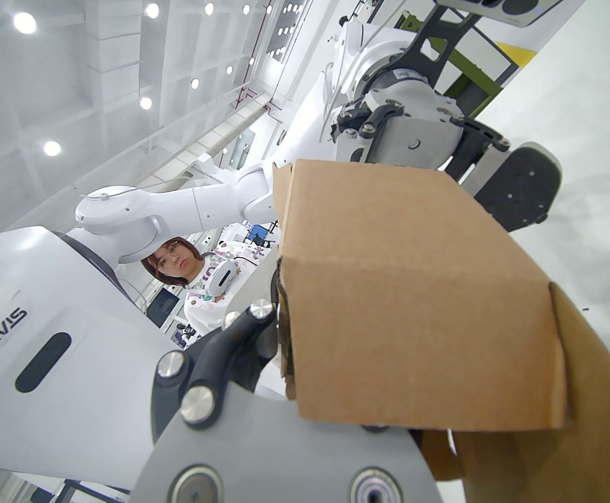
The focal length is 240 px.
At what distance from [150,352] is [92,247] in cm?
19.2

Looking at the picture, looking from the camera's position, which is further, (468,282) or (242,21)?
(242,21)

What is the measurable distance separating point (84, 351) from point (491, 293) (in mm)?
397

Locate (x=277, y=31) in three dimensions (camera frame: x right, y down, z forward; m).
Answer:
(-0.607, -4.944, 4.808)

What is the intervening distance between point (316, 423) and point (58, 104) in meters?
5.015

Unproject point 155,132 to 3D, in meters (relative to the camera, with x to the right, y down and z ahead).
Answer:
(-2.872, -2.291, 4.234)

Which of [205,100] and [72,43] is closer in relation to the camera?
[72,43]

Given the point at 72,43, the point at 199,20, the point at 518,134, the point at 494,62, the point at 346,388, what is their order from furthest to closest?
the point at 199,20, the point at 72,43, the point at 494,62, the point at 518,134, the point at 346,388

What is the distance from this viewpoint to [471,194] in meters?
0.163

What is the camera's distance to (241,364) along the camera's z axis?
0.073m

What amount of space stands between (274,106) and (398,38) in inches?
246.69

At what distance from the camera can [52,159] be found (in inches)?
122.17

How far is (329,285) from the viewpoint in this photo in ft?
0.200

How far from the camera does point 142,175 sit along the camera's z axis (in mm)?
4498

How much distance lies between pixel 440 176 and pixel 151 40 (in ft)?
17.571

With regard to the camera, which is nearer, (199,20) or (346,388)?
(346,388)

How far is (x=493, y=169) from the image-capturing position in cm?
14.5

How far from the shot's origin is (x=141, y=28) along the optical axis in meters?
3.187

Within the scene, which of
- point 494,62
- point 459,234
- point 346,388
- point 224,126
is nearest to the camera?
point 346,388

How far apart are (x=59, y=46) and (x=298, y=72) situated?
4.212 m

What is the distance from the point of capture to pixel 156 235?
45.2 centimetres

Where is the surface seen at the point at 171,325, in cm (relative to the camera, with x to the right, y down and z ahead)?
(-244.1, 133.9, 427.3)

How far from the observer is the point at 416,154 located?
17.2 centimetres
